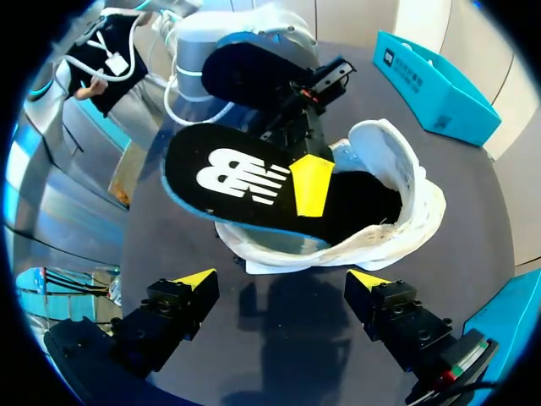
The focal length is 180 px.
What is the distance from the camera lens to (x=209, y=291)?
0.093 meters

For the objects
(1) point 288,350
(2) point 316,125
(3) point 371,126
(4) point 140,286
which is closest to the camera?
(3) point 371,126

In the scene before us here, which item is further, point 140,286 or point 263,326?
point 140,286

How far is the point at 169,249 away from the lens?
0.765 feet

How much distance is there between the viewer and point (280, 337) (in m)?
0.180

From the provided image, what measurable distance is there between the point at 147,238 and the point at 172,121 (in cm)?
29.8

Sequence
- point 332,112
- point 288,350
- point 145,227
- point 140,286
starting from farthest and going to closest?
point 332,112 > point 145,227 > point 140,286 > point 288,350

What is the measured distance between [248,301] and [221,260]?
6.6 cm

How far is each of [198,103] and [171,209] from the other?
0.959ft

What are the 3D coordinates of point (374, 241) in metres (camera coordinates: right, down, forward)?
(0.067, 0.024, 0.117)

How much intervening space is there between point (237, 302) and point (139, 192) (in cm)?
29.8

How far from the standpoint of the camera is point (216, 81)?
111 millimetres

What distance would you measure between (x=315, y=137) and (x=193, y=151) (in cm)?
7.8

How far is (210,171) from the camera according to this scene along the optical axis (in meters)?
0.085

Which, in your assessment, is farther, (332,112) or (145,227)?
(332,112)

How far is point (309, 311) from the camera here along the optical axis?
19.0cm

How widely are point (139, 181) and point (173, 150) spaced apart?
1.099ft

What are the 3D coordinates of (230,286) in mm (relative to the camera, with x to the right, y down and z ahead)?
(-68, 101, 209)

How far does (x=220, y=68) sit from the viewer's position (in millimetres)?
100

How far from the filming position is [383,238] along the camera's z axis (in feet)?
0.378

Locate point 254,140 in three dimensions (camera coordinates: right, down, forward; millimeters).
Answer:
(-17, -43, 106)

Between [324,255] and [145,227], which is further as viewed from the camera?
[145,227]

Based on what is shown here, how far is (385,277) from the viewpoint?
0.193 meters
